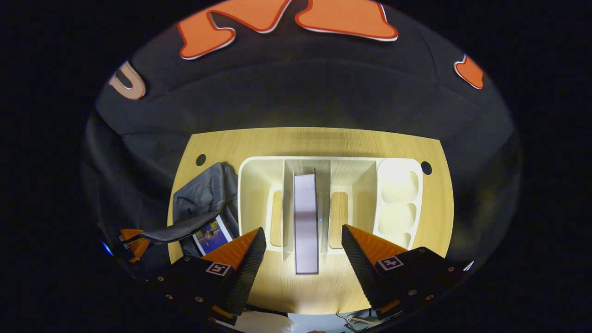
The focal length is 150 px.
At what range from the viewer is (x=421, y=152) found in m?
0.411

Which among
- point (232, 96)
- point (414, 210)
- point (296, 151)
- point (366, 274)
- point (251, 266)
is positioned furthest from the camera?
point (296, 151)

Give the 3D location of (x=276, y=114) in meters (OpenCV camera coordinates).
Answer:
(-0.058, -0.179, 0.389)

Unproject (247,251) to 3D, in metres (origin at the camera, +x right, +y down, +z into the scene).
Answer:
(-0.039, 0.072, 0.095)

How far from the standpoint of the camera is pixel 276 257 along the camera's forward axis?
0.348 m

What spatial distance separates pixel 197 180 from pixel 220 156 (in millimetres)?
129

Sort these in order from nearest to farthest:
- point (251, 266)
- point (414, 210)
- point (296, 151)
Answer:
point (251, 266), point (414, 210), point (296, 151)

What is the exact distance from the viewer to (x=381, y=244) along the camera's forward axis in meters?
0.090

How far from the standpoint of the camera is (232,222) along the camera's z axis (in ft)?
1.177

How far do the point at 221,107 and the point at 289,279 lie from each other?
0.575 metres

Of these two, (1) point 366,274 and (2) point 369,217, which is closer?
(1) point 366,274

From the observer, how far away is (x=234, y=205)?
37.4cm

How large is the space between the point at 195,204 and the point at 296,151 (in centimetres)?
37.5

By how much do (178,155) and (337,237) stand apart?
2.462 feet

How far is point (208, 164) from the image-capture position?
47.7 centimetres

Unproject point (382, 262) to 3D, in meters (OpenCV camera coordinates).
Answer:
(0.053, 0.064, 0.063)

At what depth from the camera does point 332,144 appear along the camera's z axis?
460 millimetres

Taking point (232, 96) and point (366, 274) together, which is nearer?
point (366, 274)

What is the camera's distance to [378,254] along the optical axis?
0.077 m

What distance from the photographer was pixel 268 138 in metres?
0.491

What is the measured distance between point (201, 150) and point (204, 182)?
18.8 centimetres

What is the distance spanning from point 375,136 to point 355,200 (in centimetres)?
27.3

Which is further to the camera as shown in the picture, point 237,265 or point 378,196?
point 378,196
